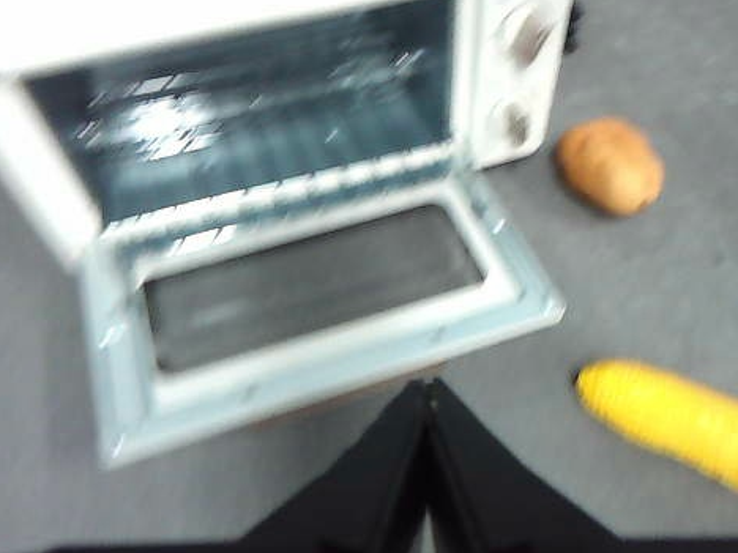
Query: Taking depth into account, what's the distance between the corn near (689, 424) and the potato near (611, 166)? In centimeters, please. Digits only.
Result: 19.5
Query: Depth ordering question: the point at (547, 500) in front of the oven door near (320, 292) relative to the camera? Answer yes or no.
Result: yes
Query: how far between the oven door near (320, 292) and the point at (547, 500)
In centimeters, please. Digits only.
Result: 44.6
Query: So how far away from us is the point at (16, 423) in this picture? In centimeters, please. Digits only.
Result: 48.7
Query: Say the depth of the point at (704, 188). In centimeters, please. Digits only.
Result: 56.3
Query: Compare the depth of the corn near (689, 424) and the potato near (611, 166). Which is farther?
Result: potato
